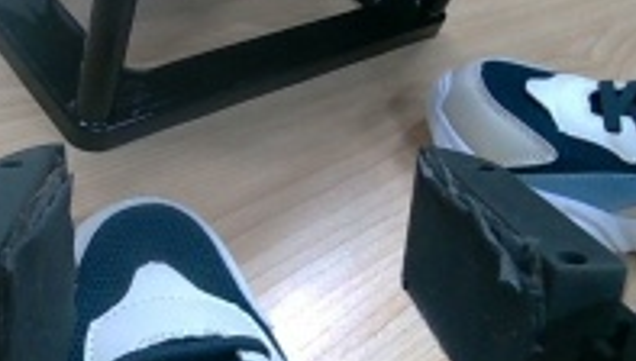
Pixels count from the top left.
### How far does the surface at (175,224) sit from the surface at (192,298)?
3.0 cm

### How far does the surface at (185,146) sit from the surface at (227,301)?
12.0 cm

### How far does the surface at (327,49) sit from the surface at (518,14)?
19.6 cm

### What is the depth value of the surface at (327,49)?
38.9 cm

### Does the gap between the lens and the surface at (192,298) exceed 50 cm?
nope

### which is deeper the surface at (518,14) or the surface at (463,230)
the surface at (518,14)

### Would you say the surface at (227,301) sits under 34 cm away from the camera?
yep

